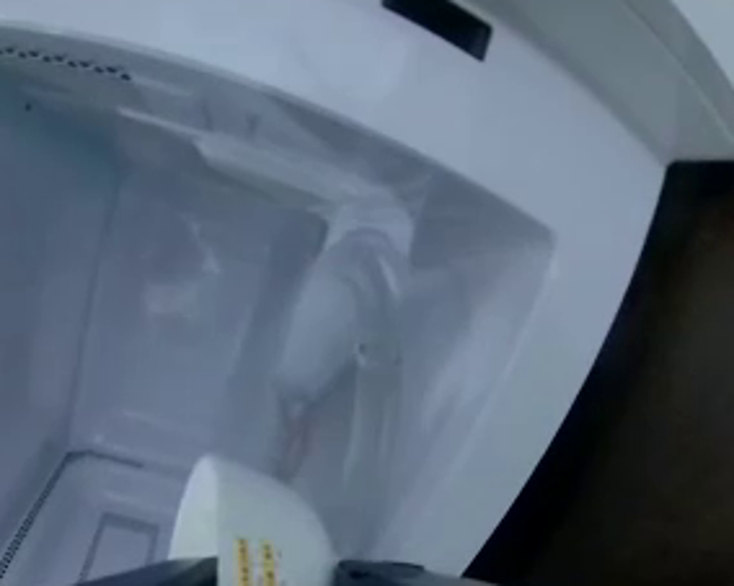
I'd like to know which is nearer the camera: the spot at pixel (x=523, y=130) or the spot at pixel (x=89, y=530).
The spot at pixel (x=523, y=130).
If you stretched a string from the spot at pixel (x=127, y=70) straight to the spot at pixel (x=89, y=530), how long would it be, in m? Round it.
0.34 m.
camera-to-spot at pixel (x=169, y=277) minus camera-to-spot at pixel (x=329, y=352), in m? Round it.
0.12 m.
What's the distance from my viewpoint to the spot at pixel (x=469, y=122), in m? Round it.
0.08 m.
Estimate depth: the spot at pixel (x=91, y=416). In m, please. Round it.
0.30 m.
The spot at pixel (x=127, y=70) is how far from the camera, in m? Round it.
0.08 m.
Can you measure the spot at pixel (x=329, y=352) to the spot at pixel (x=169, y=277), in m? Round it.
0.20 m.
